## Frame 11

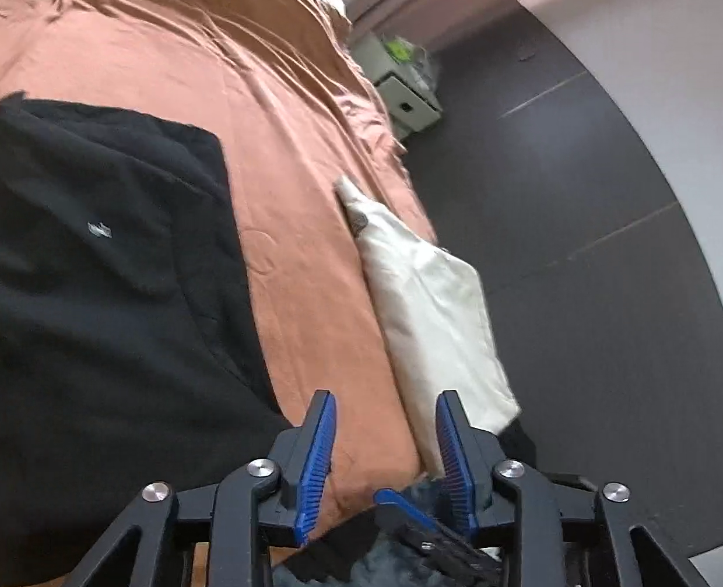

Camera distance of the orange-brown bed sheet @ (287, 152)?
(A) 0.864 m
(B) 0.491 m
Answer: B
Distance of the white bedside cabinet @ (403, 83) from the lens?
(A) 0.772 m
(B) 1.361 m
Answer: B
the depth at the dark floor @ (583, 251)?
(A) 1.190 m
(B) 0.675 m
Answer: A
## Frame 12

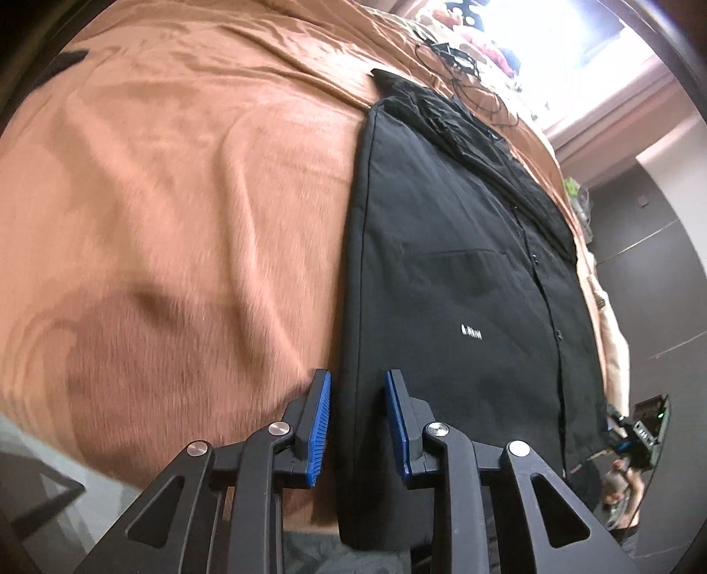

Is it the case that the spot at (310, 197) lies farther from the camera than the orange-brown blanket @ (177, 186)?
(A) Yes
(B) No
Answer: A
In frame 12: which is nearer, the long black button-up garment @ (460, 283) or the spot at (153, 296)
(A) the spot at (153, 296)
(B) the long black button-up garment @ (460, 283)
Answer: A
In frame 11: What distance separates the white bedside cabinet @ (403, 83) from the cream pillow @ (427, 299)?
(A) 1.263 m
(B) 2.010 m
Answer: A
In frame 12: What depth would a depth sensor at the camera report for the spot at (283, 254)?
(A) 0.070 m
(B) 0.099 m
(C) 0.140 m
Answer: C
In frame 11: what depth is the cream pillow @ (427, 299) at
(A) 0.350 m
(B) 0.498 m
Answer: B
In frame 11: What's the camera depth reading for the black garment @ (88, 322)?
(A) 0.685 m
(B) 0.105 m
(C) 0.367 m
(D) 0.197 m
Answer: D
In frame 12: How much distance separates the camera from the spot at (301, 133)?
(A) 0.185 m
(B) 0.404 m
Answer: A
